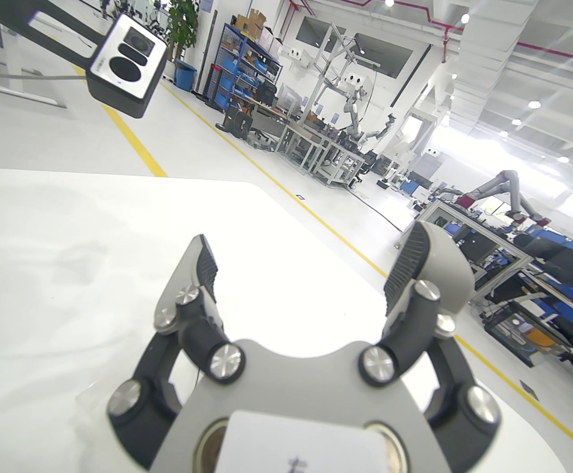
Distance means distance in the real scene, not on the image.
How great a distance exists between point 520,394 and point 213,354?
2.811 m

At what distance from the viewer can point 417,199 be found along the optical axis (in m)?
5.916

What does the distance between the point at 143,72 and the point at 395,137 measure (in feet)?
20.272

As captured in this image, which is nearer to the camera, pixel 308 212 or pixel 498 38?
pixel 308 212

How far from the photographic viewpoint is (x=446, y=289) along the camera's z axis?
73mm

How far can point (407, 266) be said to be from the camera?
0.279 feet

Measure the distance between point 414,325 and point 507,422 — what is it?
0.633 metres

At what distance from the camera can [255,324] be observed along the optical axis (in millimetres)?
311

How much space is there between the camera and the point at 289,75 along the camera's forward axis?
5.259 metres

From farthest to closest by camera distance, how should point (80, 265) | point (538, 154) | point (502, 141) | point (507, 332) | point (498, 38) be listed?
point (502, 141) > point (538, 154) > point (498, 38) > point (507, 332) > point (80, 265)

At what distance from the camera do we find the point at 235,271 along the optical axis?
0.376 m

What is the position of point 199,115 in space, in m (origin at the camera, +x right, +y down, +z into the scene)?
(-1.930, -1.960, 3.679)

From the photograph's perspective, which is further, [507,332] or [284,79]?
[284,79]

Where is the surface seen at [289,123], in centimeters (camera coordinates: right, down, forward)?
(-29.0, -204.3, 414.6)

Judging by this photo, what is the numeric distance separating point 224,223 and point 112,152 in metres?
1.797

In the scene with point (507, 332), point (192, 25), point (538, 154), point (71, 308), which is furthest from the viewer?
point (538, 154)

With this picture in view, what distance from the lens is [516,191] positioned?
2.710 m

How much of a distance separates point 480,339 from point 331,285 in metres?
2.599

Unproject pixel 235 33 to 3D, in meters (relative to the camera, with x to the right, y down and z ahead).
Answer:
(-1.424, -3.895, 4.148)

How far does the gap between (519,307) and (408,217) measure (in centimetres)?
313.6

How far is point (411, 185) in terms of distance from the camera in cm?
604.1

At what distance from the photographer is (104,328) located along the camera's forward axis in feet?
0.723

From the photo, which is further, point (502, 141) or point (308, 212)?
point (502, 141)
